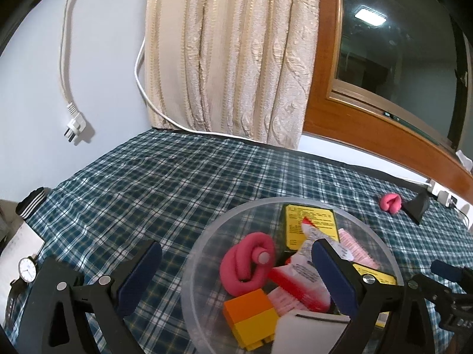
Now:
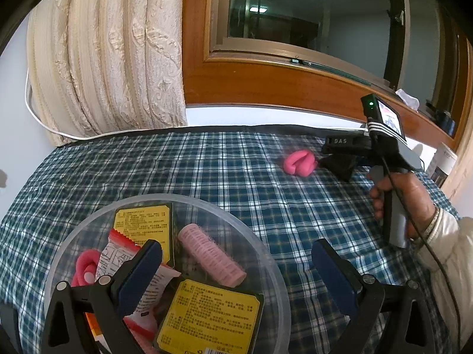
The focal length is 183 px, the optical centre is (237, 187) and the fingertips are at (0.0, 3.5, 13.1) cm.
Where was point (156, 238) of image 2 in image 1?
[327, 232]
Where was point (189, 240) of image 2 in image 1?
[343, 239]
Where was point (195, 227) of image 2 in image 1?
[346, 232]
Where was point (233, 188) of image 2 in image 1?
[351, 211]
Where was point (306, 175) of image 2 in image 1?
[394, 213]
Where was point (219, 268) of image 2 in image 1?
[366, 261]
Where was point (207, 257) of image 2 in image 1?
[358, 253]
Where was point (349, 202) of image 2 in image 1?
[420, 239]
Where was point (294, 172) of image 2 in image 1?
[387, 209]
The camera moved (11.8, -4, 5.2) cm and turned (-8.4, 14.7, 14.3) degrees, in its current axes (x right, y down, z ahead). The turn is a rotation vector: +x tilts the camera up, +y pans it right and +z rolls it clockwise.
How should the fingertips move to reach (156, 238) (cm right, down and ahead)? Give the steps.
Match in image 1: (327, 232)
Lens distortion: too large to triangulate
Depth: about 13.4 cm
Right of the camera: about -6.6 cm
Down from the camera: about 4.1 cm
Offset = (right, down, depth) - fingertips = (-6.6, 4.1, 13.4) - (0.0, 3.5, 13.1) = (-6.6, 0.6, 0.3) cm
Between the fingers? no
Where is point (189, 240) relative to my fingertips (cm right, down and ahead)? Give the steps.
Match in image 1: (343, 239)
Lens distortion: too large to triangulate
Depth: about 14.8 cm
Right of the camera: about -4.1 cm
Down from the camera: about 4.5 cm
Offset = (right, down, depth) - fingertips = (-4.1, 4.5, 14.8) - (0.0, 3.5, 13.1) = (-4.1, 1.0, 1.7) cm
Between the fingers? maybe
